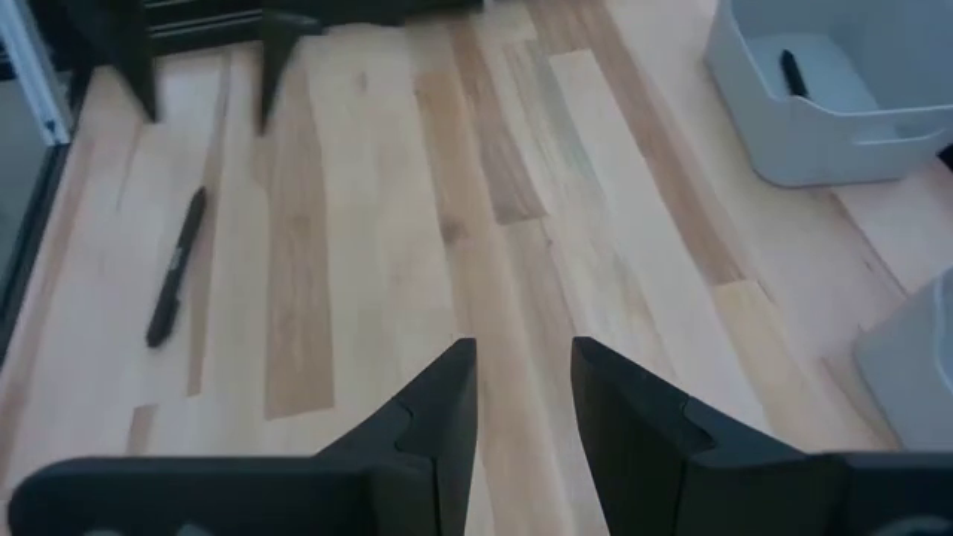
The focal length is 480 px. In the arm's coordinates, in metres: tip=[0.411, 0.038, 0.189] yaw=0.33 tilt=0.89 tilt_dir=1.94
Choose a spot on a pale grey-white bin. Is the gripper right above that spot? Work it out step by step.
Pale grey-white bin: pixel (858, 134)
Going straight down, the gripper lands at: (511, 474)
Offset right in the picture ~ 0.234 m
Offset up in the picture ~ 0.200 m
Picture right, in the arm's axes = (cos(yaw), sin(yaw)) = (cos(0.33), sin(0.33)) = (0.946, 0.324)
Picture up, in the arm's axes = (-sin(yaw), cos(yaw)) = (-0.324, 0.946)
Move = offset right * picture right + offset up * picture up = 0.234 * (0.946, 0.324) + 0.200 * (-0.324, 0.946) = (0.157, 0.265) m
New position = tip + move = (0.411, 0.038) + (0.157, 0.265) = (0.568, 0.303) m
Distance to move = sqrt(0.157**2 + 0.265**2) = 0.308 m
Lined up (within 0.02 m)? 0.308 >= 0.02, so no
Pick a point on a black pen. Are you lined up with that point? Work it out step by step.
Black pen: pixel (167, 305)
Going straight down, the gripper lands at: (511, 474)
Offset right in the picture ~ -0.246 m
Offset up in the picture ~ 0.112 m
Picture right, in the arm's axes = (cos(yaw), sin(yaw)) = (cos(0.33), sin(0.33)) = (0.946, 0.324)
Picture up, in the arm's axes = (-sin(yaw), cos(yaw)) = (-0.324, 0.946)
Move = offset right * picture right + offset up * picture up = -0.246 * (0.946, 0.324) + 0.112 * (-0.324, 0.946) = (-0.269, 0.026) m
New position = tip + move = (0.411, 0.038) + (-0.269, 0.026) = (0.142, 0.064) m
Distance to move = sqrt((-0.269)**2 + 0.026**2) = 0.270 m
Lined up (within 0.02 m)? 0.270 >= 0.02, so no
